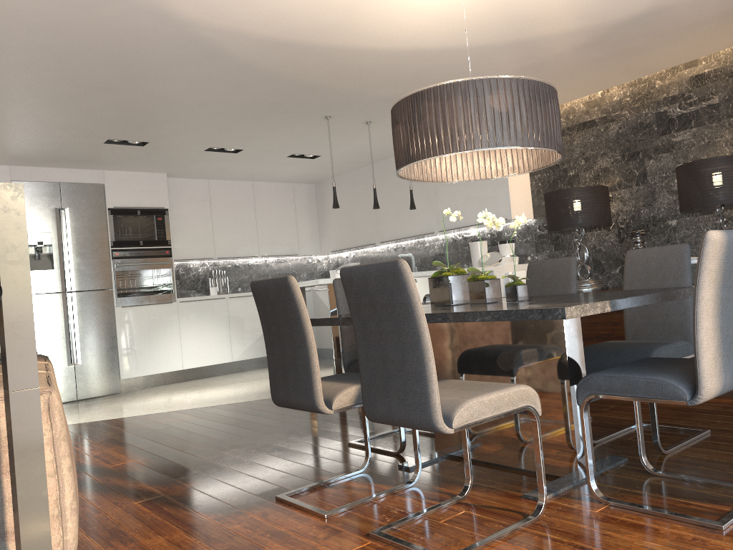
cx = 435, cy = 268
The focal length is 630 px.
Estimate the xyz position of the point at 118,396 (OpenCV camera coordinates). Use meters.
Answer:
(-3.40, 1.37, 6.74)

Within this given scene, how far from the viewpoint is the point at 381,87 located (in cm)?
510

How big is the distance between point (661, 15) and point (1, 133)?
17.6ft

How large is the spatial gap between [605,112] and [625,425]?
11.4ft

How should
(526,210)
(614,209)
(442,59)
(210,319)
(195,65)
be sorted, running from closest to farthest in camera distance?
(195,65) → (442,59) → (614,209) → (526,210) → (210,319)

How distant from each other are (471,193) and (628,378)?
4.78 meters

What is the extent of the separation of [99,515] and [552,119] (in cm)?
266

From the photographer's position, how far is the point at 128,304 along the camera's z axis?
7121 mm

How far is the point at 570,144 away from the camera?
6.29 metres

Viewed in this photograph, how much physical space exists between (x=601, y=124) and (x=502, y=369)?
3.85 meters

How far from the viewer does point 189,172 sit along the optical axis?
300 inches

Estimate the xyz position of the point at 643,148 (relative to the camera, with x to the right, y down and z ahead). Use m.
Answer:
(1.88, -1.09, 5.71)

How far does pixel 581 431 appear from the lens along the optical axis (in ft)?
8.63

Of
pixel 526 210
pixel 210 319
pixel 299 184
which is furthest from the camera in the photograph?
pixel 299 184

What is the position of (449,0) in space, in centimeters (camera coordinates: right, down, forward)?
(8, -155, 364)

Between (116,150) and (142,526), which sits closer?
(142,526)

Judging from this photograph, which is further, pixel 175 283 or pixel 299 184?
pixel 299 184

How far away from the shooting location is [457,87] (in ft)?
8.66

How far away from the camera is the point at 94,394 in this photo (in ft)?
22.4

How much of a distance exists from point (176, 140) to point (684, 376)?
5.43 m

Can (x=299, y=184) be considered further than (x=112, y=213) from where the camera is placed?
Yes

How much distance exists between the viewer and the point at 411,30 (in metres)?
4.02

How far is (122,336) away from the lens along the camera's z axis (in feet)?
23.1
